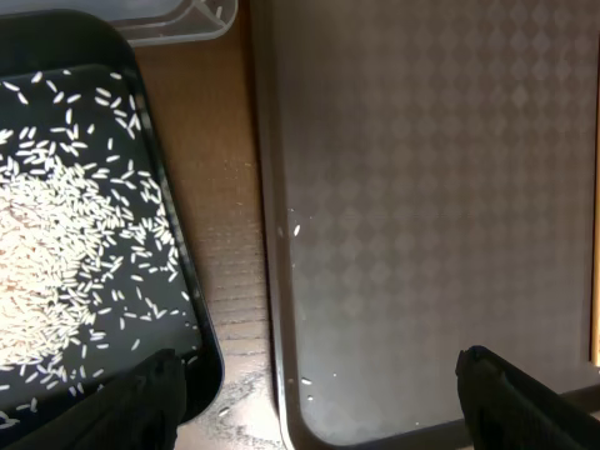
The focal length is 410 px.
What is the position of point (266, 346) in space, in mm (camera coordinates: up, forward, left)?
(-72, 241, 19)

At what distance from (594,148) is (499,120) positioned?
0.279 ft

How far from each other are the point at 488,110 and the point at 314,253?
0.482 ft

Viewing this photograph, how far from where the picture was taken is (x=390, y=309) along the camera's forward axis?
0.256 m

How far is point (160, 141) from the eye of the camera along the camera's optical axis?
0.701 feet

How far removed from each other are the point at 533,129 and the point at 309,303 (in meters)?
0.191

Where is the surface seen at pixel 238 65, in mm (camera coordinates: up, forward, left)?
(86, 221, 33)

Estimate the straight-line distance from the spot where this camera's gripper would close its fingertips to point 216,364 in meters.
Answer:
0.129

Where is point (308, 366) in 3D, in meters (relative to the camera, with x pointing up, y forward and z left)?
(-0.086, 0.247, -0.005)

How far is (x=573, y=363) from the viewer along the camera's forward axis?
0.296 m

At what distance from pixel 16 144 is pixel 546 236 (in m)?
0.325

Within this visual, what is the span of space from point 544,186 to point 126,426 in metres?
0.290

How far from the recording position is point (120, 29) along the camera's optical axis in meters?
0.204

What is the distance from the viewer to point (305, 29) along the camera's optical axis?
0.227 m

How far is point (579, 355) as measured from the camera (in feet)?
0.974

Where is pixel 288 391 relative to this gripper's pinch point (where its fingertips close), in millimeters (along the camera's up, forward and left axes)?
(-67, 149, 10)

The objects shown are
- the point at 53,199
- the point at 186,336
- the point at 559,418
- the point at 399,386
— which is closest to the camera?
the point at 559,418

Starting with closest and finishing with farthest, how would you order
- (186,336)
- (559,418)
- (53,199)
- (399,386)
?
(559,418)
(53,199)
(186,336)
(399,386)

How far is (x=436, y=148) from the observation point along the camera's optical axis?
252mm

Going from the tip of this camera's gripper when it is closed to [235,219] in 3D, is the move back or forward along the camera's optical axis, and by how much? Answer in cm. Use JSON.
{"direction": "forward", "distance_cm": 13.5}

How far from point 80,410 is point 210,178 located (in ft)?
0.556

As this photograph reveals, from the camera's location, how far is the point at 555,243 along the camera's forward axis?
281 mm

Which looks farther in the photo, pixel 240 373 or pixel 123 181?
pixel 240 373

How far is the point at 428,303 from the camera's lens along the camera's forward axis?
26.2 centimetres

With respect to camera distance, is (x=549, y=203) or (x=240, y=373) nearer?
(x=240, y=373)

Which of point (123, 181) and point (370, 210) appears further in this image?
point (370, 210)

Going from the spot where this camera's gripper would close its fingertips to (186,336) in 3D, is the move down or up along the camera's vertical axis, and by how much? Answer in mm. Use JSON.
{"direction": "down", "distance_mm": 28}
